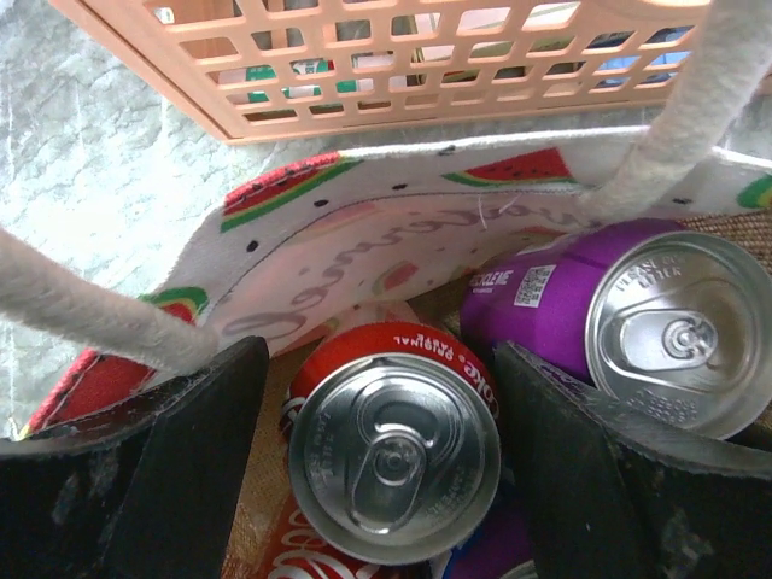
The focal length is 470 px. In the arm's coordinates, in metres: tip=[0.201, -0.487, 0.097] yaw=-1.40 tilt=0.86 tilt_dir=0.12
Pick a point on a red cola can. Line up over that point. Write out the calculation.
Red cola can: at (395, 452)
Spot straight below the gripper: (388, 352)
Gap right in the picture ≈ 0.000 m
Gap up in the picture ≈ -0.020 m
Picture right, in the arm's axes = (cos(yaw), sin(yaw)) = (cos(-1.40), sin(-1.40)) = (0.170, -0.985)
Picture up, in the arm's axes = (-sin(yaw), cos(yaw)) = (0.985, 0.170)
Move = gap right * picture right + gap up * picture up = 0.000 * (0.170, -0.985) + (-0.020) * (0.985, 0.170) = (-0.020, -0.003) m
Target = tip + move = (0.201, -0.487) + (-0.020, -0.003) = (0.181, -0.490) m
Length of the move = sqrt((-0.020)^2 + (-0.003)^2) = 0.02022 m
Lined up already (within 0.02 m)? 0.02022 >= 0.02, so no
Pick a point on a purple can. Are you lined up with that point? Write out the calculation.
Purple can: at (627, 316)
Spot straight below the gripper: (388, 352)
Gap right in the picture ≈ 0.058 m
Gap up in the picture ≈ 0.013 m
Picture right, in the arm's axes = (cos(yaw), sin(yaw)) = (cos(-1.40), sin(-1.40)) = (0.170, -0.985)
Picture up, in the arm's axes = (-sin(yaw), cos(yaw)) = (0.985, 0.170)
Move = gap right * picture right + gap up * picture up = 0.058 * (0.170, -0.985) + 0.013 * (0.985, 0.170) = (0.023, -0.055) m
Target = tip + move = (0.201, -0.487) + (0.023, -0.055) = (0.224, -0.542) m
Length of the move = sqrt(0.023^2 + (-0.055)^2) = 0.060 m
Lined up (within 0.02 m)? 0.060 >= 0.02, so no
